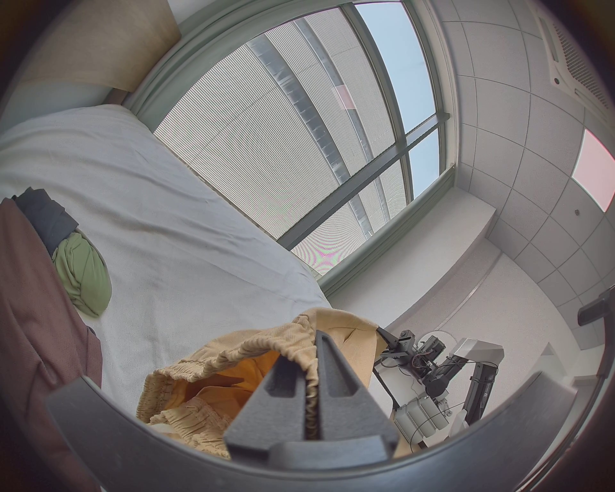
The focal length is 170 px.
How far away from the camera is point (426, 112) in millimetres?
1396

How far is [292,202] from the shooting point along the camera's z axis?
4.751 ft

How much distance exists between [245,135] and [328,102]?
68.3cm

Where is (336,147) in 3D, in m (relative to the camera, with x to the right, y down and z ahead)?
(0.249, -0.845, 1.293)

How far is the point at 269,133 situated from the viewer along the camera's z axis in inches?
39.80

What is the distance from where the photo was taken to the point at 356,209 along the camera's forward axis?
1.699 m

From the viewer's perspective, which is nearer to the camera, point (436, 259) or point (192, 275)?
point (192, 275)

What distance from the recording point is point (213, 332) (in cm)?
32.2

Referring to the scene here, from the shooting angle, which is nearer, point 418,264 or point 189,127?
point 189,127

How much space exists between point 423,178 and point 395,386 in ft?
10.008

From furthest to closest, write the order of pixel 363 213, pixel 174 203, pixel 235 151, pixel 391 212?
pixel 391 212 → pixel 363 213 → pixel 235 151 → pixel 174 203

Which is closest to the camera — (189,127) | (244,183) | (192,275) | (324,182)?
(192,275)

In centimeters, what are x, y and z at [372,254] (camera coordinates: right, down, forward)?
(82.4, 10.4, 203.9)

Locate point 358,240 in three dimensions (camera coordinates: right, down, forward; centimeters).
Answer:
(63.3, -6.6, 202.1)

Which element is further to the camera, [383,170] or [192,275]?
[383,170]

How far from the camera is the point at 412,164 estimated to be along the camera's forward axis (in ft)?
5.600

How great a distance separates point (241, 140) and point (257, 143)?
0.109 metres

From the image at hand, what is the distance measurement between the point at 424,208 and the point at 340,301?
177.0 cm

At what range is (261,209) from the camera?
4.439 ft

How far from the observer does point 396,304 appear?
71.16 inches

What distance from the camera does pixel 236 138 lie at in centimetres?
93.5

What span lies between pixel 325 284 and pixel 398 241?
120.5 cm

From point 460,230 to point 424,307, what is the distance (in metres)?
1.288
